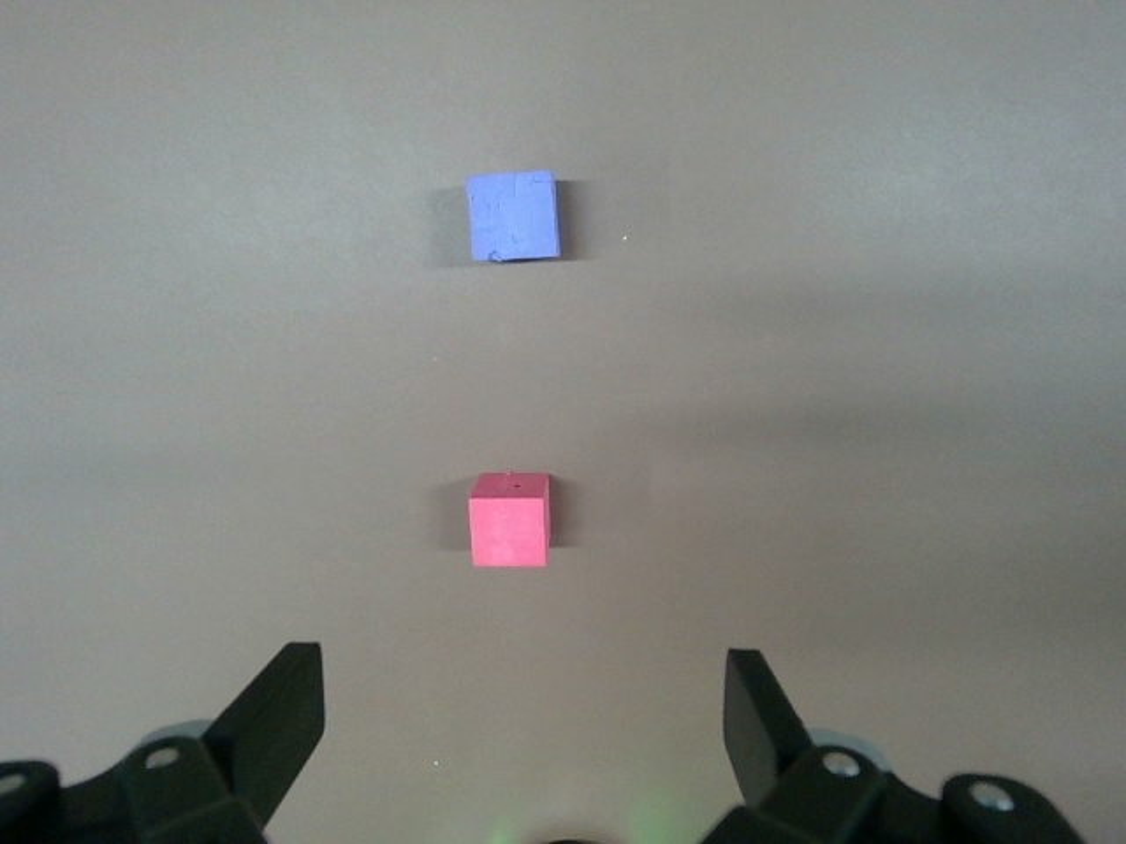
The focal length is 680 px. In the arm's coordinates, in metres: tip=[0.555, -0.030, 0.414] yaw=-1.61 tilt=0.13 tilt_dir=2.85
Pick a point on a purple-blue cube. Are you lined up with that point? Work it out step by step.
Purple-blue cube: at (514, 217)
Spot straight below the gripper: (572, 395)
Error right in the image ≈ -0.037 m
Error up in the image ≈ 0.139 m
Image right, in the arm's axes = (cos(yaw), sin(yaw)) = (cos(-1.61), sin(-1.61)) = (-0.039, -0.999)
Image up, in the arm's axes = (-sin(yaw), cos(yaw)) = (0.999, -0.039)
Move = error right × image right + error up × image up = -0.037 × (-0.039, -0.999) + 0.139 × (0.999, -0.039) = (0.140, 0.032) m
New position = tip + move = (0.555, -0.030) + (0.140, 0.032) = (0.695, 0.002) m
Distance to move = √(0.140² + 0.032²) = 0.144 m
Lined up (within 0.02 m)? 0.144 ≥ 0.02, so no
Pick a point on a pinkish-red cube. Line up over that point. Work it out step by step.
Pinkish-red cube: at (509, 521)
Spot straight below the gripper: (572, 395)
Error right in the image ≈ -0.050 m
Error up in the image ≈ -0.093 m
Image right, in the arm's axes = (cos(yaw), sin(yaw)) = (cos(-1.61), sin(-1.61)) = (-0.039, -0.999)
Image up, in the arm's axes = (-sin(yaw), cos(yaw)) = (0.999, -0.039)
Move = error right × image right + error up × image up = -0.050 × (-0.039, -0.999) + (-0.093) × (0.999, -0.039) = (-0.091, 0.054) m
New position = tip + move = (0.555, -0.030) + (-0.091, 0.054) = (0.464, 0.024) m
Distance to move = √((-0.091)² + 0.054²) = 0.106 m
Lined up to begin with (within 0.02 m)? 0.106 ≥ 0.02, so no
